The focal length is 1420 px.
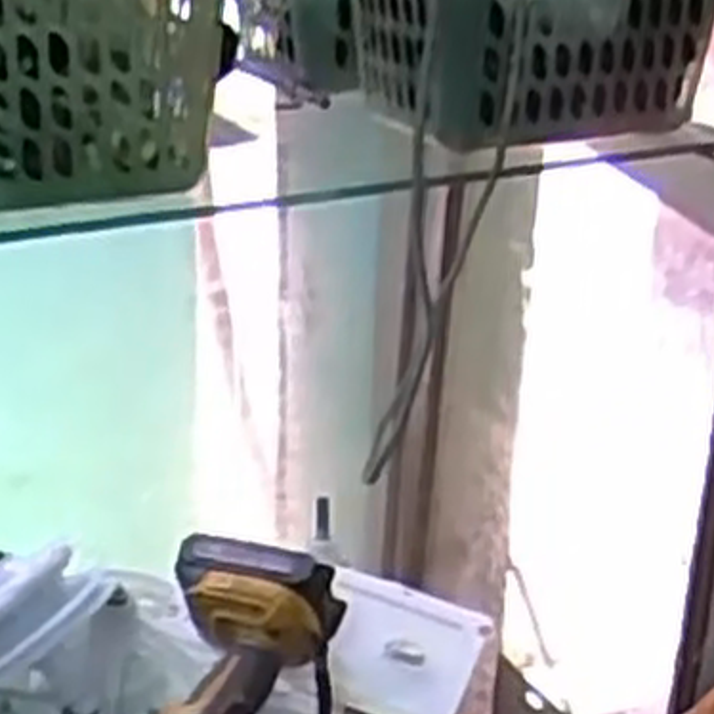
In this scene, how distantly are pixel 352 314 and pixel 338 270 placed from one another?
0.053 m

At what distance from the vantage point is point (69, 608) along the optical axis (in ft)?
3.323

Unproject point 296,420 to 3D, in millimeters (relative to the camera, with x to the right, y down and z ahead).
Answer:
(-54, 57, 1265)

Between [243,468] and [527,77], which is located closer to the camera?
[527,77]

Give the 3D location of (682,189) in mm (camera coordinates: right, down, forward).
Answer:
(190, -97, 846)

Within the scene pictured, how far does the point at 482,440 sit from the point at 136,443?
0.290 m

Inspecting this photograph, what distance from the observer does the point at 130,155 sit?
0.683 metres

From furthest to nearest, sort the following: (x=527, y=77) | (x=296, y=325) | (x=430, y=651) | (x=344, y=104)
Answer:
1. (x=296, y=325)
2. (x=430, y=651)
3. (x=344, y=104)
4. (x=527, y=77)

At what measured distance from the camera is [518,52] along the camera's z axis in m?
0.770

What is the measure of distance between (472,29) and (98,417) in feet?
1.731

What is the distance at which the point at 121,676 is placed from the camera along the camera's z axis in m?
1.071

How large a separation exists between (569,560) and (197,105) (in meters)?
1.091

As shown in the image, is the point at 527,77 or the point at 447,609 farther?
the point at 447,609

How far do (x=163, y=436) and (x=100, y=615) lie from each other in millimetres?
219

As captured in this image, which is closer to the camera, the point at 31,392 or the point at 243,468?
the point at 31,392

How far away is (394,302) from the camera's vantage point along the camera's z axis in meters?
1.251

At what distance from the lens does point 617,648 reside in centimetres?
170.6

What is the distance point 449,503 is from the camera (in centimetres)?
122.7

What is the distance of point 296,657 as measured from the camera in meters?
0.986

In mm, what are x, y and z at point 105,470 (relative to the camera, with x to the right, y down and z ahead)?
(-212, 96, 1184)

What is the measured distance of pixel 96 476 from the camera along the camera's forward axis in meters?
1.180

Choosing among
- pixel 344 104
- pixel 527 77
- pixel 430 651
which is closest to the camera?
pixel 527 77

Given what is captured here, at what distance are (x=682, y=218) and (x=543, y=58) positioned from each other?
16.0 centimetres
